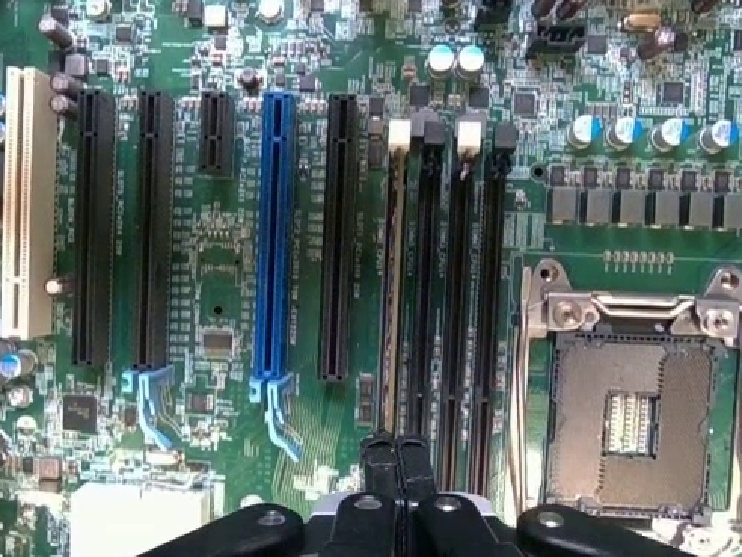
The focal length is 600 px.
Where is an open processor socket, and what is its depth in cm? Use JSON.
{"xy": [634, 420], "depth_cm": 18.8}
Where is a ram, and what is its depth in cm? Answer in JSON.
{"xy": [392, 299], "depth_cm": 19.1}
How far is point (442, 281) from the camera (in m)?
0.191
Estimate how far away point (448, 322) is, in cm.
18.9
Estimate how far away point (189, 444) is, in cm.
20.0
